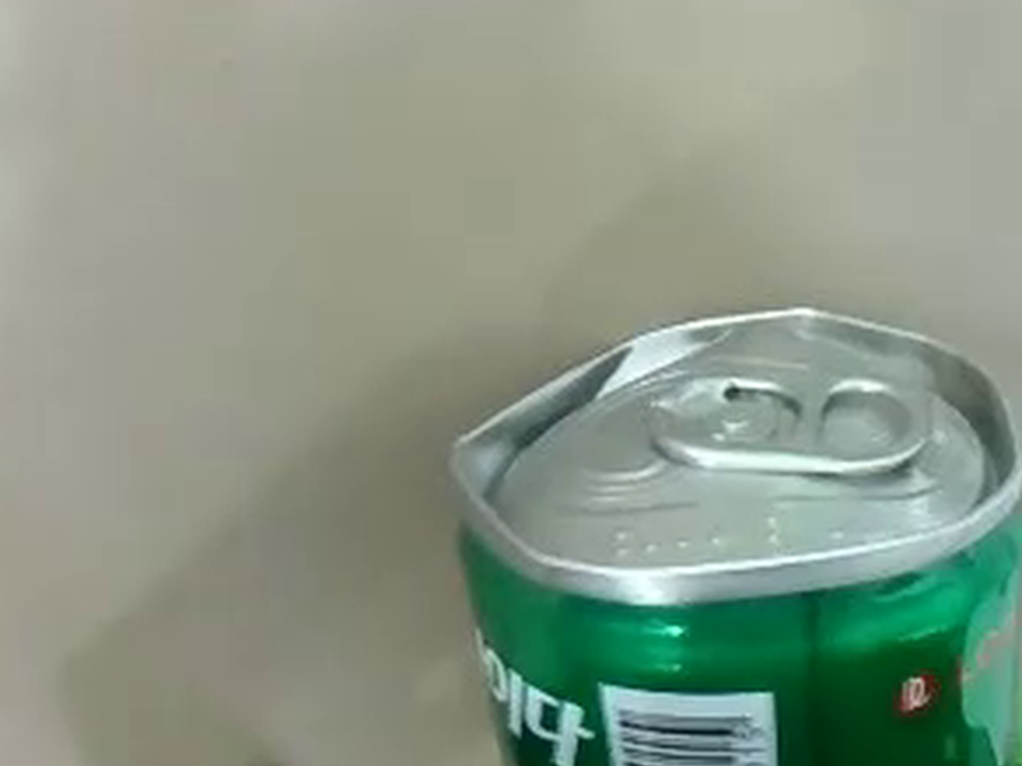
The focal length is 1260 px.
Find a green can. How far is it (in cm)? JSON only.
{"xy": [743, 540], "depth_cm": 9.4}
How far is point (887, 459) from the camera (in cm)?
10.0
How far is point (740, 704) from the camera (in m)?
0.093
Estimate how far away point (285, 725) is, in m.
0.149
